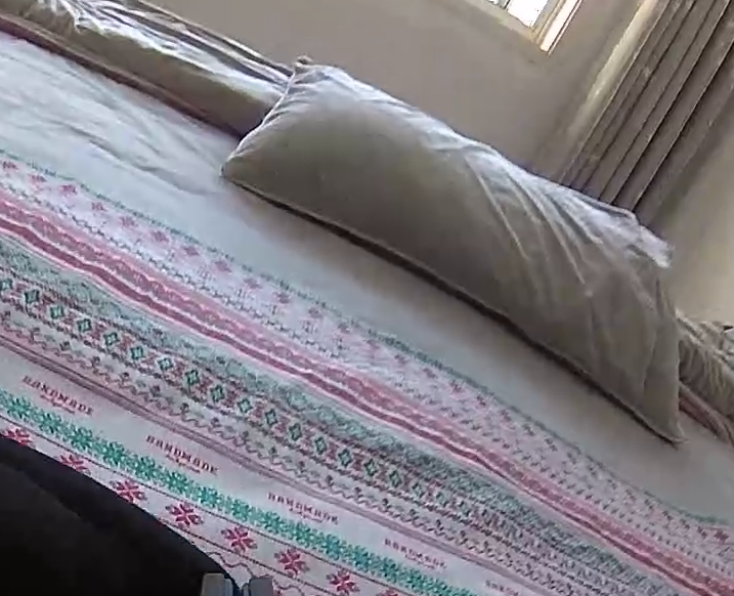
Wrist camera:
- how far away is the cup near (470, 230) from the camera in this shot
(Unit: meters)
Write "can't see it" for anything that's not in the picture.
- can't see it
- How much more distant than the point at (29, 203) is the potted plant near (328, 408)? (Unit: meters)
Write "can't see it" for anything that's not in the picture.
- can't see it
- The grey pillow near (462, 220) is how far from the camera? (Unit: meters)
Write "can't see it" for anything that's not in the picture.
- roughly 0.844 meters
